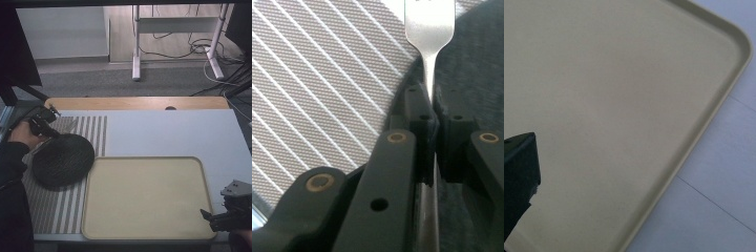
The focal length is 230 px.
[request] between the spot at (427,161) and the spot at (272,62) which is further from camera
[reply] That's the spot at (272,62).
[request] What depth does the camera see the spot at (321,159) at?
[reply] The camera is 166 millimetres from the spot at (321,159).
[request] From where this photo was taken, how far away is the grey striped placemat located at (292,83)?
[reply] Estimated at 166 millimetres.
[request] How much more remote from the camera is the spot at (275,31) than the spot at (494,133)?
[reply] The spot at (275,31) is farther by 89 millimetres.
[request] how far apart the grey striped placemat located at (292,83) and the spot at (275,31)
[reply] Best guess: 36 millimetres.
